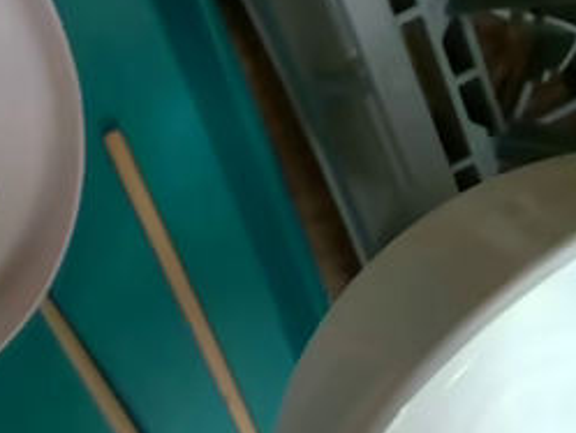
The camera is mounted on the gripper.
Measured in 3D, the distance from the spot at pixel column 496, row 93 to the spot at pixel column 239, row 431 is 0.150m.
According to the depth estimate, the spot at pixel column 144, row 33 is 0.241m from the camera.
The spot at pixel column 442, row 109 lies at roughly 0.258m from the camera.
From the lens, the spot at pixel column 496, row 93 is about 0.260m away.
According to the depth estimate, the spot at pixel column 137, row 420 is 0.265m from the camera.
